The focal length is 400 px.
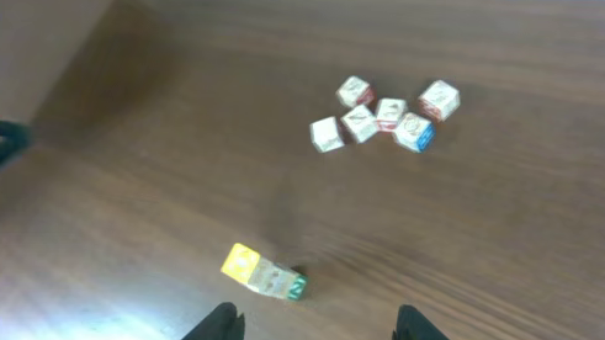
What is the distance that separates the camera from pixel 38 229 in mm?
701

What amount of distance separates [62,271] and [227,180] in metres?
0.311

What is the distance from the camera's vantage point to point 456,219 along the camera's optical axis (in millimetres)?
430

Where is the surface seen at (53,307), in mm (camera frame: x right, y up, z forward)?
(-377, -209, 608)

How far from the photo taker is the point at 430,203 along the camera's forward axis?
44.8 centimetres

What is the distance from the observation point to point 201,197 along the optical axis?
586 millimetres

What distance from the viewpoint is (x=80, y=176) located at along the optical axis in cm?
71.9

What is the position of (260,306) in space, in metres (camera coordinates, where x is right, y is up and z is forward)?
(-0.050, -0.163, 0.477)

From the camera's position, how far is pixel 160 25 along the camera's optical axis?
32.64 inches

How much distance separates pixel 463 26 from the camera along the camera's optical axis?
53.3 centimetres

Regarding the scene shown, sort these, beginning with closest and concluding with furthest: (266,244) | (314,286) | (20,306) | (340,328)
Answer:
(340,328) → (314,286) → (266,244) → (20,306)

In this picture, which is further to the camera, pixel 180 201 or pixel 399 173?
pixel 180 201

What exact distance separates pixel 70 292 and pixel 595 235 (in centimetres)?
68.5

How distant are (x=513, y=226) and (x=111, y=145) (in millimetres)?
649

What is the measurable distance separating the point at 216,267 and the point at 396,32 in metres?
0.413

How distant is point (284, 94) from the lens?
0.610 metres

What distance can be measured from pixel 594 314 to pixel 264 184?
39.2 cm

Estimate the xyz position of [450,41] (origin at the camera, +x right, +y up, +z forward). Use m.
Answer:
(0.199, 0.173, 0.533)

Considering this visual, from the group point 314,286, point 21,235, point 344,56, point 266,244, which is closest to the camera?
point 314,286

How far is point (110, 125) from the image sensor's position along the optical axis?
0.750 meters

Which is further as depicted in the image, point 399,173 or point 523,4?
point 523,4

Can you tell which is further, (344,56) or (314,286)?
(344,56)

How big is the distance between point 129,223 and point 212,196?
0.149 meters
